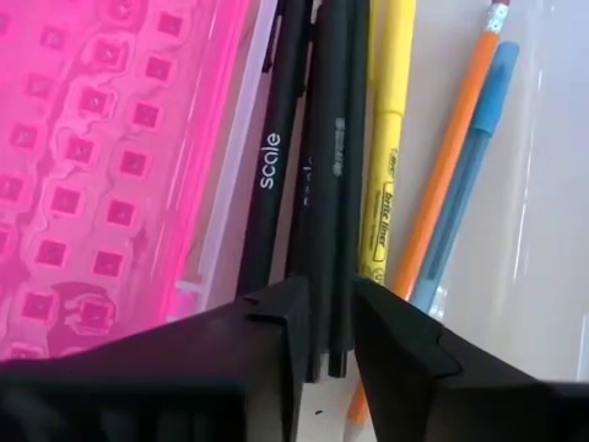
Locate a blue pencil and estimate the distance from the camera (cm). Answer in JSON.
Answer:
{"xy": [471, 173], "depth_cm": 15.4}

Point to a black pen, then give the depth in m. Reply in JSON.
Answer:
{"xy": [328, 184], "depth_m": 0.130}

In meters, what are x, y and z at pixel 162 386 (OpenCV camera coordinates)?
(-0.012, 0.015, 0.035)

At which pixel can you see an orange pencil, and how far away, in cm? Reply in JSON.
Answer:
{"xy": [442, 161], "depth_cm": 15.3}

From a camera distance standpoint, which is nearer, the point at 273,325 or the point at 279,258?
the point at 273,325

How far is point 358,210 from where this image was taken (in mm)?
135

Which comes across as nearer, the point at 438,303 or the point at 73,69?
the point at 73,69

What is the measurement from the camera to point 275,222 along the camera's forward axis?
13.1 centimetres

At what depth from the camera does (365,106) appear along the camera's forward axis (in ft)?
0.458

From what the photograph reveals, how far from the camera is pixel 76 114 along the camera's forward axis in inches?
4.92

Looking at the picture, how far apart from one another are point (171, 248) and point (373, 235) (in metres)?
0.067

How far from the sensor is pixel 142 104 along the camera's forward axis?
131mm

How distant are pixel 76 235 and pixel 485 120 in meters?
0.153

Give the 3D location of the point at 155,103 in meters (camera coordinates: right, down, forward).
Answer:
(-0.047, -0.039, 0.132)

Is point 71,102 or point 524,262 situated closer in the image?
point 71,102

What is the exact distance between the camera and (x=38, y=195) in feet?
0.392

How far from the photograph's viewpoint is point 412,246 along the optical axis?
0.146 metres

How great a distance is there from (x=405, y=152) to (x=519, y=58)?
74mm

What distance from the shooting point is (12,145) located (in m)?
0.119

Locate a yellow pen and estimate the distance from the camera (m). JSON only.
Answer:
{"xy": [387, 147], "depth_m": 0.139}

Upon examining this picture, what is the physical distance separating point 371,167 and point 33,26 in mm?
120
